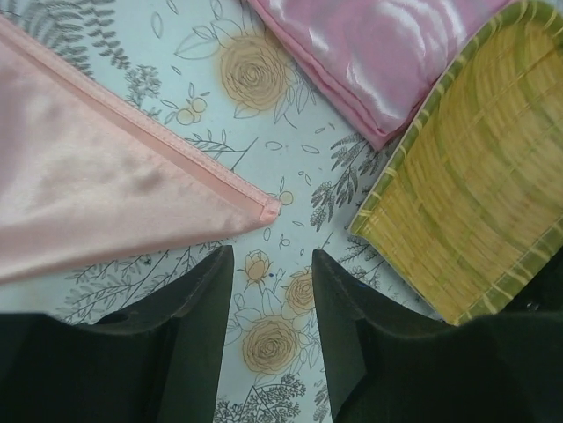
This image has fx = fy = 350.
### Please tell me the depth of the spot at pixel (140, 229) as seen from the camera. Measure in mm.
Estimated at 193 mm.

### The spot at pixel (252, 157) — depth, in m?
0.209 m from the camera.

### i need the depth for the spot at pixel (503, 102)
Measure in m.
0.256 m from the camera.

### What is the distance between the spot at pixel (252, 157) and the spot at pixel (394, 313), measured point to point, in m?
Straight line: 0.148 m.

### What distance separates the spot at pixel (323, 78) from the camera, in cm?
20.1 cm, roughly.

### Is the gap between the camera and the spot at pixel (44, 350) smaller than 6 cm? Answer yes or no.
yes

